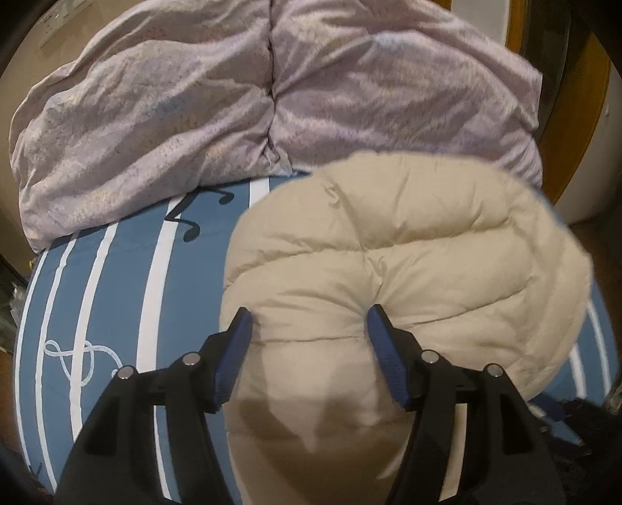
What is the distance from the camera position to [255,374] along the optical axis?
3.62 inches

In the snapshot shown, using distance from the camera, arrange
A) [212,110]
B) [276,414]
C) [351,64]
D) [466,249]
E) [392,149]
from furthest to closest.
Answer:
1. [392,149]
2. [212,110]
3. [351,64]
4. [466,249]
5. [276,414]

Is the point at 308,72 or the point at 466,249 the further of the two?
the point at 308,72

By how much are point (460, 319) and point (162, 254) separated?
12.28 inches

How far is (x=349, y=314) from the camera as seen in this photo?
0.104 m

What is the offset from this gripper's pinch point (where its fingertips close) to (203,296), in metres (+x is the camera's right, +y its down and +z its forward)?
(-0.111, 0.011, 0.099)

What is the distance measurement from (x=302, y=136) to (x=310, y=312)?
27.5cm

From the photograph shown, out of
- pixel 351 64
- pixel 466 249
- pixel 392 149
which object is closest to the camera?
pixel 466 249

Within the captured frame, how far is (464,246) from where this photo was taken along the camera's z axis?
11.1cm

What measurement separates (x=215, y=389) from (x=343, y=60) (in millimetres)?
339

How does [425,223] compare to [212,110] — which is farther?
[212,110]

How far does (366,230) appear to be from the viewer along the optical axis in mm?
117

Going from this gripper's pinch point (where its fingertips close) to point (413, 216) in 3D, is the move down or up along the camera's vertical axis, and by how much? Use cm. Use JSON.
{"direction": "up", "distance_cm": 5.4}

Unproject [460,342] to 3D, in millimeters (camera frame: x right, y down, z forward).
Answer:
(75, 44, 96)

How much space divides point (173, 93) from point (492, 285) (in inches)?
14.68

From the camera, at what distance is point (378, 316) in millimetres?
93

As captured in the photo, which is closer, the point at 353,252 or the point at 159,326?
the point at 353,252

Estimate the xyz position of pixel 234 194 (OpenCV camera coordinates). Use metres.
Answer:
(-0.108, -0.085, 0.323)

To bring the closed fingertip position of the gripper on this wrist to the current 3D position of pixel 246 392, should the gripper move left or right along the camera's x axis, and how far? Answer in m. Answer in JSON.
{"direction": "left", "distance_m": 0.027}

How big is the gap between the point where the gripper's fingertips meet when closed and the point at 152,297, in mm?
205

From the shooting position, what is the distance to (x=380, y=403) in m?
0.084

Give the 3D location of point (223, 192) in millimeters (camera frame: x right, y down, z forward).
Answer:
(-126, -89, 324)

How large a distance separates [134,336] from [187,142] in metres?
0.253

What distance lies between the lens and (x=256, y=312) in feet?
0.347

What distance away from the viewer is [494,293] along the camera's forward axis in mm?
100

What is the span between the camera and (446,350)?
9.6 cm

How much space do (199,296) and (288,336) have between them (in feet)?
0.554
